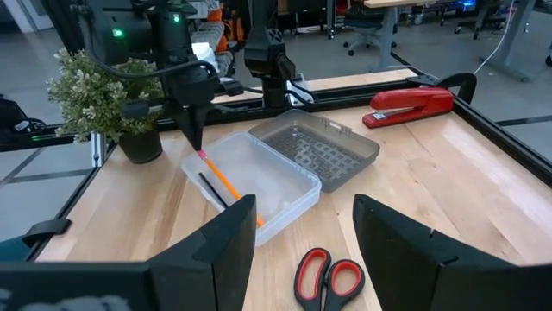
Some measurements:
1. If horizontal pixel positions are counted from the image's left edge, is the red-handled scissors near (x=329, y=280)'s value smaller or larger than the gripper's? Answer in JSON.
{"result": "larger"}
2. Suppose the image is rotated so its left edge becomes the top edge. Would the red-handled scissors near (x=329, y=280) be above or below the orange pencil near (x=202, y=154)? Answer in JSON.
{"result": "below"}
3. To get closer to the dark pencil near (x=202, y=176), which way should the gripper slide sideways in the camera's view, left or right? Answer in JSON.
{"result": "left"}
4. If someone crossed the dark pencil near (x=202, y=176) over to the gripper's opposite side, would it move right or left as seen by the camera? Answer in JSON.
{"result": "right"}
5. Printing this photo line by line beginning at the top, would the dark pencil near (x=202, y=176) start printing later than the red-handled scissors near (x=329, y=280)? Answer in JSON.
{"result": "no"}
